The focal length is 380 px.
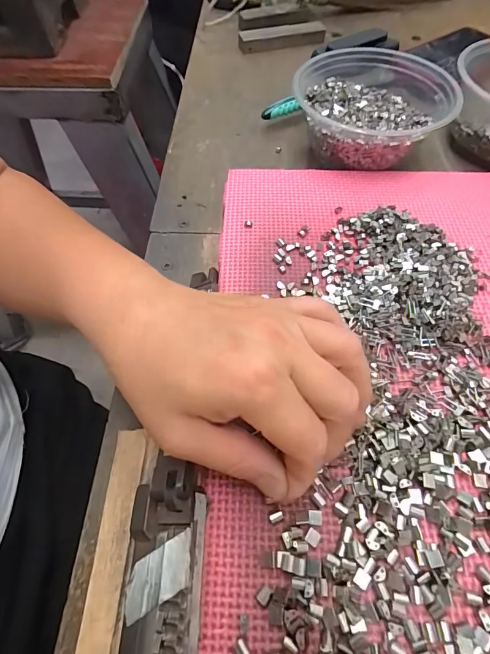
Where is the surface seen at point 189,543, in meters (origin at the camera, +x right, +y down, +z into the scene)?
(-0.025, 0.098, 0.179)

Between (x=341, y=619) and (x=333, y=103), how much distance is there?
0.36 meters

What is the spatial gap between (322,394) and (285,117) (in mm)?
324

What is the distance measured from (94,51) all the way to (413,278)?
577mm

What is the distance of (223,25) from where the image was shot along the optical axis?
504 mm

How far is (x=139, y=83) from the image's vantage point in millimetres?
688

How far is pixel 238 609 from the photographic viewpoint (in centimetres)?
17.7

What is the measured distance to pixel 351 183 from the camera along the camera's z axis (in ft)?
1.02

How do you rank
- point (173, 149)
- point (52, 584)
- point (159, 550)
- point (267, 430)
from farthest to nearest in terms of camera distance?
point (173, 149) → point (52, 584) → point (159, 550) → point (267, 430)

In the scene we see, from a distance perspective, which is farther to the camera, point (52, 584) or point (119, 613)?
point (52, 584)

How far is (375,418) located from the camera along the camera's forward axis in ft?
0.70

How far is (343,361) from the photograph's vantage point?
17.5 centimetres

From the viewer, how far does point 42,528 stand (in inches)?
11.37

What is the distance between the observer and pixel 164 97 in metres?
0.74

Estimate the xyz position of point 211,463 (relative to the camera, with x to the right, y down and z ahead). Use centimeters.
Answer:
(-1.4, 5.9, 16.9)

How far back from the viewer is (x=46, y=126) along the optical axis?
0.62 meters

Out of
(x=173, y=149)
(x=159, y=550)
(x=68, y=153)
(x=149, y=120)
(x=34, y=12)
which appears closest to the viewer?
(x=159, y=550)

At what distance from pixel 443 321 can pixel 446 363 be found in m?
0.03

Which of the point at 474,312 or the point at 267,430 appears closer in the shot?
the point at 267,430

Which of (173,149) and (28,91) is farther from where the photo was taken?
(28,91)

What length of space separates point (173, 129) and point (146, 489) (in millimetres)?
334

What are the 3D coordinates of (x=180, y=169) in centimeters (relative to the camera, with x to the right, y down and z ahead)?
(-6.1, -15.0, 34.5)

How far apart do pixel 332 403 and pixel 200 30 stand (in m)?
0.56
